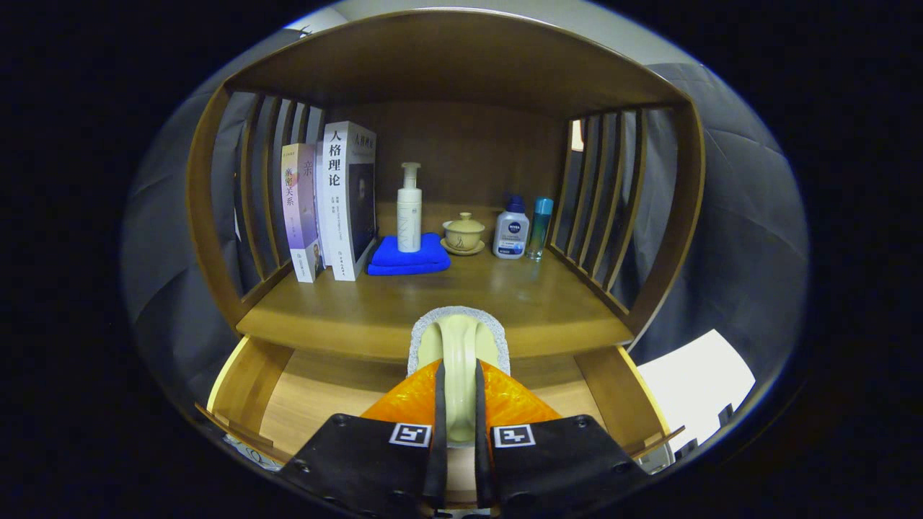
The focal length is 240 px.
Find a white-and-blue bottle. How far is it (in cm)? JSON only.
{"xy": [510, 231], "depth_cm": 42.0}
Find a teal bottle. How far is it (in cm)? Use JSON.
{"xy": [539, 227], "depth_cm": 43.1}
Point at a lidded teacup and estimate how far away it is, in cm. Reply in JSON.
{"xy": [463, 234], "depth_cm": 41.5}
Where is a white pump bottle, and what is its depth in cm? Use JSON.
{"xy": [409, 209], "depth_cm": 37.3}
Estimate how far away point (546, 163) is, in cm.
44.7
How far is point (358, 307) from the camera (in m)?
0.274
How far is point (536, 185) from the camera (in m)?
0.472
